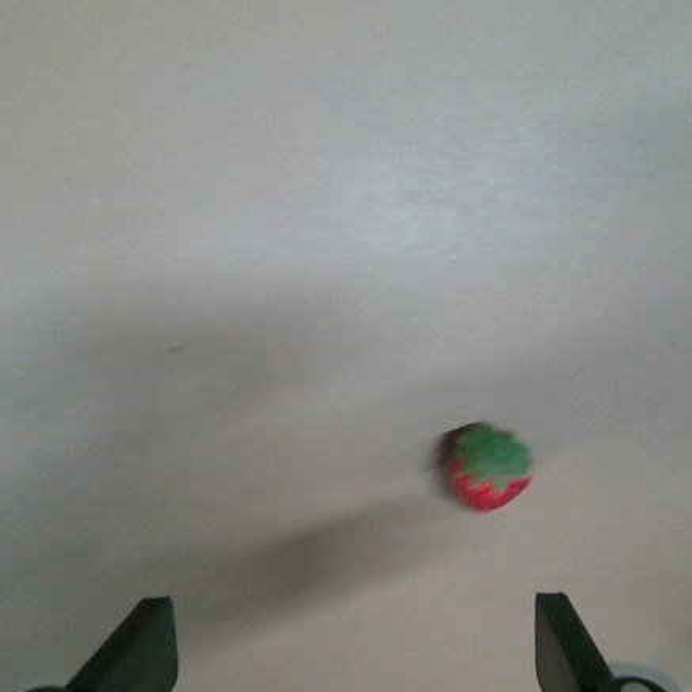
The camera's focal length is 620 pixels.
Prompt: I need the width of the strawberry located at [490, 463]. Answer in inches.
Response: Something like 1.2 in.

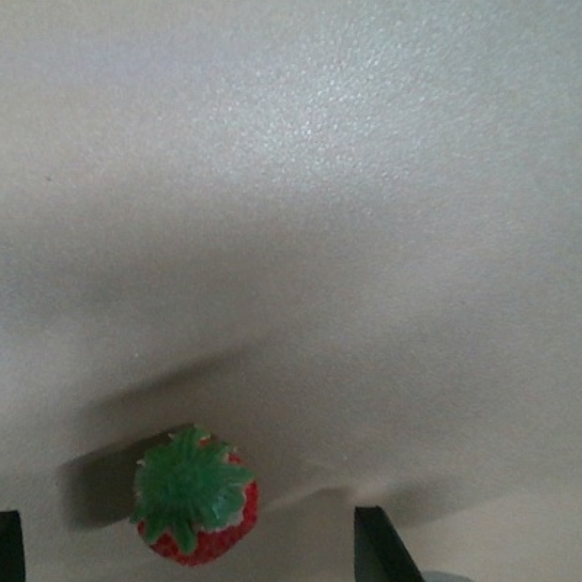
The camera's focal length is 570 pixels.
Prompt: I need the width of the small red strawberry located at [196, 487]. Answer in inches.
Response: Something like 1.2 in.

